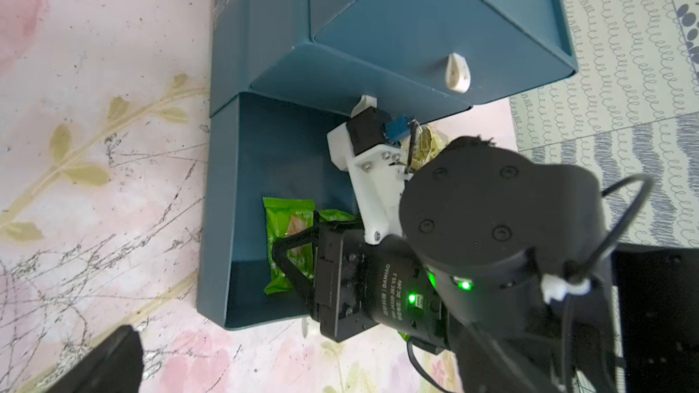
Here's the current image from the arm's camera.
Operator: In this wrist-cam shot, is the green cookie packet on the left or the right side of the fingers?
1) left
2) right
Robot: 1) left
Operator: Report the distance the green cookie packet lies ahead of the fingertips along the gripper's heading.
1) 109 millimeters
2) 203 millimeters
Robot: 2) 203 millimeters
